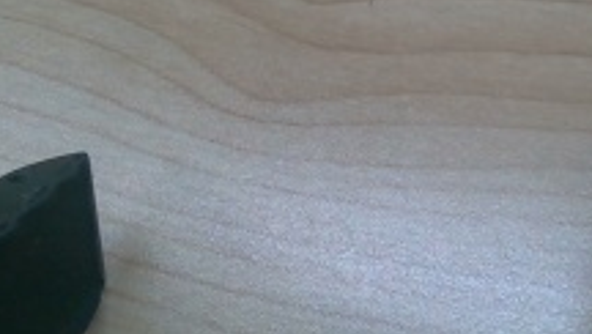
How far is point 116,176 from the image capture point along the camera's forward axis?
0.362 ft

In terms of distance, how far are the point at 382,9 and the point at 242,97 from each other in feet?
0.11

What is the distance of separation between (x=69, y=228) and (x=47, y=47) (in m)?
0.06

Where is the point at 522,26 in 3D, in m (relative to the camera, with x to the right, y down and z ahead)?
(0.046, -0.029, 0.118)

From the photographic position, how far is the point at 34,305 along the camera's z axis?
0.237ft

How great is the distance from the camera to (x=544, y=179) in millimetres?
105

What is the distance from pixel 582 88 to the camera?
11.2 centimetres

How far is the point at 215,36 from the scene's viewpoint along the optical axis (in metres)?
0.12

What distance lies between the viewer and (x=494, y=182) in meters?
0.11

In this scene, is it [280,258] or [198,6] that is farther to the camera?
[198,6]

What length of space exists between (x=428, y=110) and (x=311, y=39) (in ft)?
0.09

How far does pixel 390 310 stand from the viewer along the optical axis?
0.322 feet

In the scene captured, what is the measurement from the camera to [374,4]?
4.80 inches

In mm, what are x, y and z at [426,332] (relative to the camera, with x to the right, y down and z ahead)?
(21, 27, 96)

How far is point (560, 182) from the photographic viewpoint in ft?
0.34

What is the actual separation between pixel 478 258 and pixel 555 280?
0.043 feet

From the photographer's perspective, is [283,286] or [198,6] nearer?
[283,286]

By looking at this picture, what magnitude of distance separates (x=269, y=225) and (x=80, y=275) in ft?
0.11

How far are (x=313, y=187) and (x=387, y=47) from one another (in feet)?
0.11

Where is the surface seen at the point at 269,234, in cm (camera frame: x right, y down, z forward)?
(-0.4, 1.2, 10.4)
